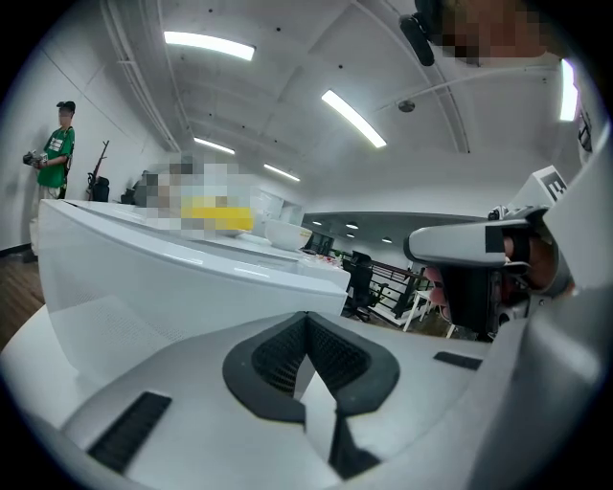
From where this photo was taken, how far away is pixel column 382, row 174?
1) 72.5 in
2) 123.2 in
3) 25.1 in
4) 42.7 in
2) 123.2 in

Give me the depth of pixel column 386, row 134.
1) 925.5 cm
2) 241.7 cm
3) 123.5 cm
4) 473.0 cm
2) 241.7 cm

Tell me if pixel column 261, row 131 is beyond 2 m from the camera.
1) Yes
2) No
1) Yes

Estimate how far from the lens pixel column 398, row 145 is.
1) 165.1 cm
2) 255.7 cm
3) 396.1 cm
2) 255.7 cm

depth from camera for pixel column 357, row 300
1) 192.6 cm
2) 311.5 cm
1) 192.6 cm

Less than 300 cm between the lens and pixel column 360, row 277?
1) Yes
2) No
1) Yes

